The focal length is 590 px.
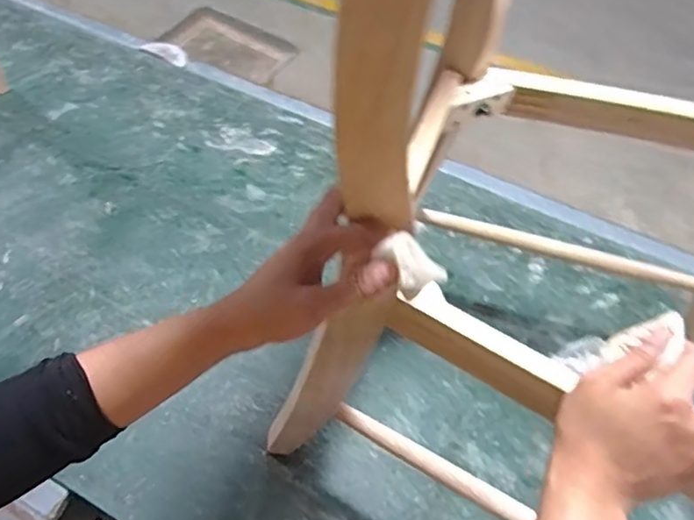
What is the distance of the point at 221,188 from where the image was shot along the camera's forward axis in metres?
1.049

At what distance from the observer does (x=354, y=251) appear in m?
0.407

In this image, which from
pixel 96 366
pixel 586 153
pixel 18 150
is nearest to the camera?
pixel 96 366

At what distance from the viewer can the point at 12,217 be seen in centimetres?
93.2

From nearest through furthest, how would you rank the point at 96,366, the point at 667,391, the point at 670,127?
the point at 96,366 → the point at 667,391 → the point at 670,127

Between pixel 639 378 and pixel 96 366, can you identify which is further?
pixel 639 378

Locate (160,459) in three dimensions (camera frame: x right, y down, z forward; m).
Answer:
(-0.248, 0.262, 0.761)

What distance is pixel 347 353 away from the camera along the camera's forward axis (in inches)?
22.11

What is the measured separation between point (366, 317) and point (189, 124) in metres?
0.768

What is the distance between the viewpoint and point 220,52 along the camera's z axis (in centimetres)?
177.5

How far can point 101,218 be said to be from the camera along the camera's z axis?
964 millimetres

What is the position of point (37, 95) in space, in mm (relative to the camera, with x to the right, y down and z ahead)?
(-635, -340, 1113)

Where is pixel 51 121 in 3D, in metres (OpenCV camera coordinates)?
(-0.582, -0.274, 1.075)

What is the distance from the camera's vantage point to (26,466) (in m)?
0.376

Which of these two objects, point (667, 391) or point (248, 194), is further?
point (248, 194)

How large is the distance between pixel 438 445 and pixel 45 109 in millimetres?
937

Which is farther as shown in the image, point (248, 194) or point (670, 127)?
point (248, 194)

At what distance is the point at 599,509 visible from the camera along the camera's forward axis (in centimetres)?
42.4

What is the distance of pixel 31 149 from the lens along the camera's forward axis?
1.032m

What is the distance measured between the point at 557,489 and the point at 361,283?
0.190 metres

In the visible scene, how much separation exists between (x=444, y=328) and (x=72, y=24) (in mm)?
1191

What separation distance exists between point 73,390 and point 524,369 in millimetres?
332

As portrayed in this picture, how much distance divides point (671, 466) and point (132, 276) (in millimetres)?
728
